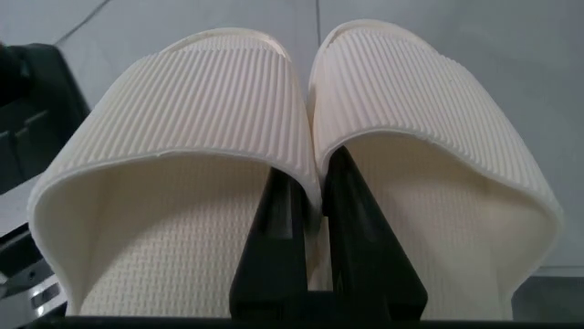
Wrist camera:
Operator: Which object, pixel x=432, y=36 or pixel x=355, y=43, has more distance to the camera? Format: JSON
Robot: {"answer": "pixel x=432, y=36"}
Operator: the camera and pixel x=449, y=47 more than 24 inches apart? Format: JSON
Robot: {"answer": false}
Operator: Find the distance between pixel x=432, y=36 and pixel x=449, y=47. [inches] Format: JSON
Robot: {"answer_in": 1.0}
